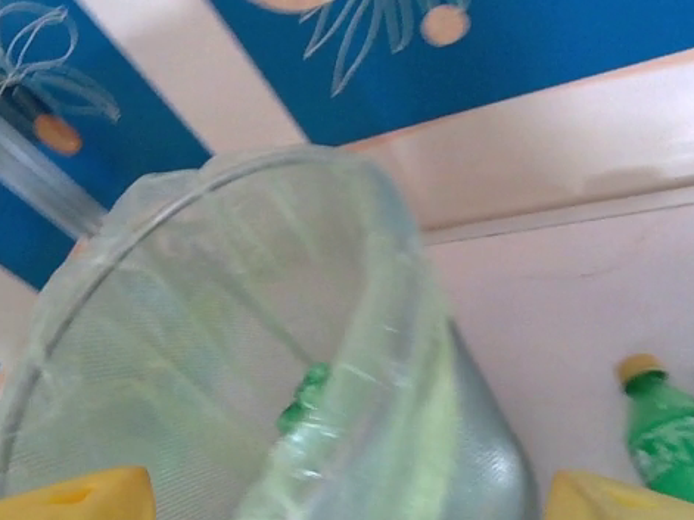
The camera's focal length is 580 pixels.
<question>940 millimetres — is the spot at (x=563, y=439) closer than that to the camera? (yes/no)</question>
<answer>yes</answer>
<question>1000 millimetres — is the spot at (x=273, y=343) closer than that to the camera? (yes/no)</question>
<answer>yes</answer>
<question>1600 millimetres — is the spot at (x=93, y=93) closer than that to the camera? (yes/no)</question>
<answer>yes</answer>
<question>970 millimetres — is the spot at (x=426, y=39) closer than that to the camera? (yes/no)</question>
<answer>yes</answer>
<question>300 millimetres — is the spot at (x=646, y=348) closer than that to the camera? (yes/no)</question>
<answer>no</answer>
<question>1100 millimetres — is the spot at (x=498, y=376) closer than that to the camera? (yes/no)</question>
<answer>yes</answer>
